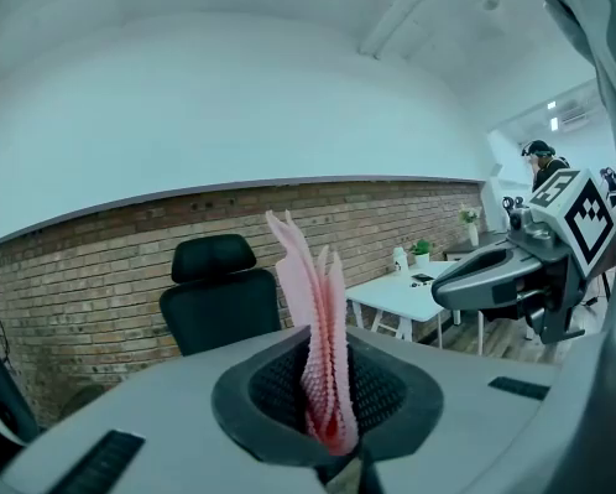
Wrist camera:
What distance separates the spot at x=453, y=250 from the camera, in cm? 156.1 cm
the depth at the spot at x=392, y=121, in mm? 1331 mm
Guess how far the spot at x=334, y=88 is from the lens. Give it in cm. 113.2 cm
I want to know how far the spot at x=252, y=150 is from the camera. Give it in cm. 91.2 cm
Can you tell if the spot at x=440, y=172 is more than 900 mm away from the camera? Yes
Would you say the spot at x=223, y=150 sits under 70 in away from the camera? Yes
